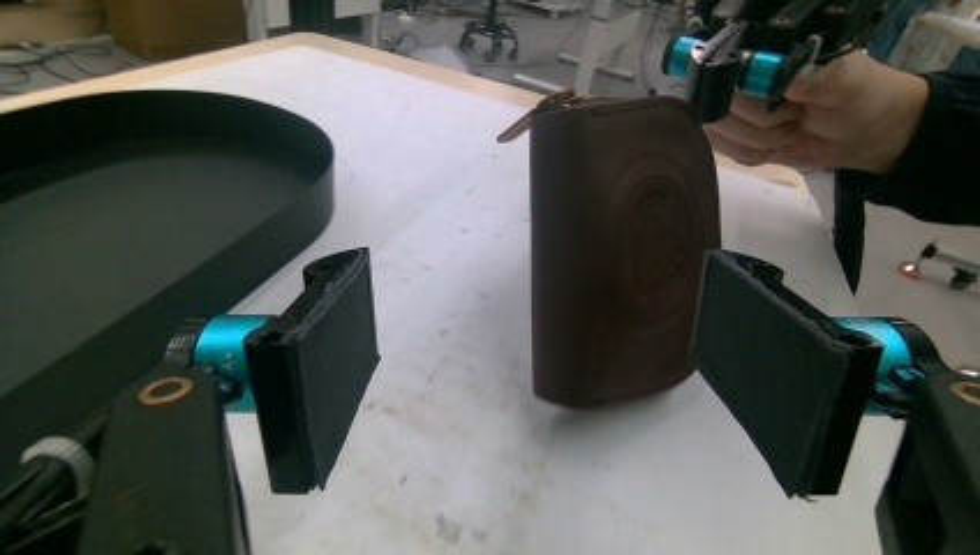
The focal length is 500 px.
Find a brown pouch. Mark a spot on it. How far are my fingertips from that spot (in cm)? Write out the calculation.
Where the fingertips would meet: pixel (533, 310), depth ≈ 11.4 cm
Brown pouch: pixel (625, 179), depth ≈ 17.2 cm
Forward = object depth - fingertip depth = 17.2 - 11.4 = 5.8 cm
Right of the fingertips ≈ 3.7 cm
Down from the fingertips ≈ -4.1 cm
Total distance = sqrt(forward^2 + right^2 + down^2) = sqrt(5.8^2 + 3.7^2 + (-4.1)^2) = 8.0 cm
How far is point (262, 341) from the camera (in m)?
0.07
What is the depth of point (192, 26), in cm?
214.0
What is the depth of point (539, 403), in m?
0.19
